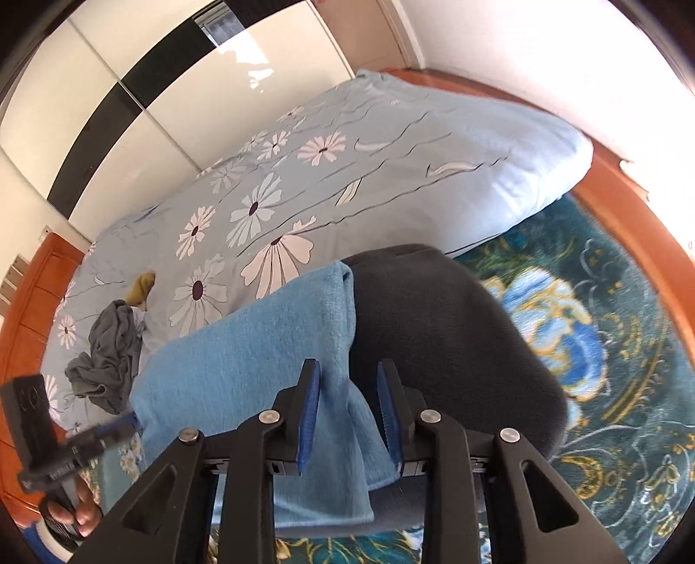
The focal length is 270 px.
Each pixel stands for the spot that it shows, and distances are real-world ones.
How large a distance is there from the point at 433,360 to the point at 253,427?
104 millimetres

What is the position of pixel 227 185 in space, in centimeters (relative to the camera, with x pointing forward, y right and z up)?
(67.2, -34.4, 32.3)

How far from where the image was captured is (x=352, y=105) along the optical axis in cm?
58.8

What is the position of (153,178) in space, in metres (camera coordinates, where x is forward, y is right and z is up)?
(1.123, -1.108, 0.679)

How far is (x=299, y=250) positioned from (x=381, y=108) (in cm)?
43.2

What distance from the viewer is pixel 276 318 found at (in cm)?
16.3

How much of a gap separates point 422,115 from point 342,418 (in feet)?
1.687

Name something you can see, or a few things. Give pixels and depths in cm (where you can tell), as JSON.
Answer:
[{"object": "dark grey garment", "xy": [443, 339], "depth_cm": 14.7}, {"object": "crumpled grey garment", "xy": [109, 360]}, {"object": "blue garment", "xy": [261, 360], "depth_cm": 15.6}, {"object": "teal floral bedspread", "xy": [608, 347]}]

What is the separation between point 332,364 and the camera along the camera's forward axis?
5.02 inches

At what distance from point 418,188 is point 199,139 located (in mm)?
1384

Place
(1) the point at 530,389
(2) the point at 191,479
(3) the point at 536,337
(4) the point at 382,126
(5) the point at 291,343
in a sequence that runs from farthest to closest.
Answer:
(4) the point at 382,126
(3) the point at 536,337
(5) the point at 291,343
(1) the point at 530,389
(2) the point at 191,479

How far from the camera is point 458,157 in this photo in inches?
11.63

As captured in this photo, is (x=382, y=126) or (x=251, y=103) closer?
(x=382, y=126)

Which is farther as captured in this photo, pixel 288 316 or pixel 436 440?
pixel 288 316

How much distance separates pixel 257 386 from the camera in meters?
0.151

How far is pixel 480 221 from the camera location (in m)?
0.258

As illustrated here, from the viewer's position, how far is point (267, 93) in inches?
40.96

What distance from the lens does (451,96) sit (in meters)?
0.406
